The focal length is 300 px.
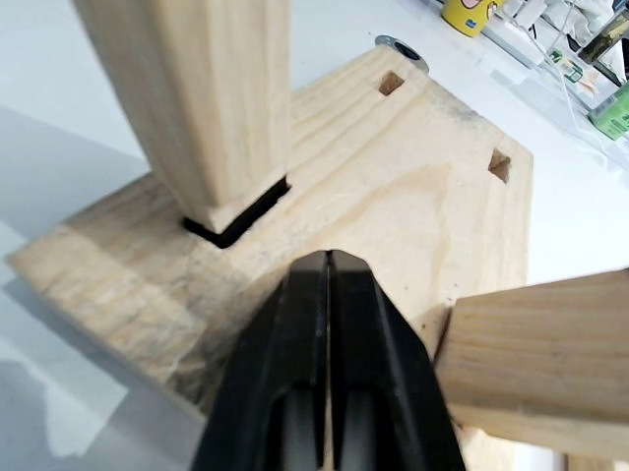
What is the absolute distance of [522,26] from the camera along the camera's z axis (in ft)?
1.740

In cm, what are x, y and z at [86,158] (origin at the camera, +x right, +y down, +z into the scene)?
(-9.2, -3.1, 12.4)

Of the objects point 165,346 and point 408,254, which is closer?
point 165,346

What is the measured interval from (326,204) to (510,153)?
14.1 cm

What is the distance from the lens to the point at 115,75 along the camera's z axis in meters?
0.057

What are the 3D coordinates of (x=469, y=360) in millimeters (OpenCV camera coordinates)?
(49, 40, 92)

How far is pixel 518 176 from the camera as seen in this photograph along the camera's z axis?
175 millimetres

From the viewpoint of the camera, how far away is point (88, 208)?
8.6cm

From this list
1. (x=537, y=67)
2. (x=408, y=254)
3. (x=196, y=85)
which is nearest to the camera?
(x=196, y=85)

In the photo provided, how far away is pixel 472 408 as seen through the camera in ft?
0.267

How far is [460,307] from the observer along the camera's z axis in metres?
0.110

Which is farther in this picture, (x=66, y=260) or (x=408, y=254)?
(x=408, y=254)

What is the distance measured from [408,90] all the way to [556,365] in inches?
6.45

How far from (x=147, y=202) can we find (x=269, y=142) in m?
0.044

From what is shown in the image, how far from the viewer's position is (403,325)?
0.215ft

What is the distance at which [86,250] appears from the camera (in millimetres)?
79

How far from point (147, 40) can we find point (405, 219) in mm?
104

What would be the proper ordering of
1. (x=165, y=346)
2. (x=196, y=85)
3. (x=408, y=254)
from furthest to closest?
(x=408, y=254) → (x=165, y=346) → (x=196, y=85)

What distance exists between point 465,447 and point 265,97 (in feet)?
0.353

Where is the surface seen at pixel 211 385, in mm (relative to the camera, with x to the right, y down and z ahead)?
(-26, 38, 73)

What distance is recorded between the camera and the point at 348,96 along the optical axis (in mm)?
159

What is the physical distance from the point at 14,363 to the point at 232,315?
0.062m

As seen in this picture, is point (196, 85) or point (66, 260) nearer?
point (196, 85)
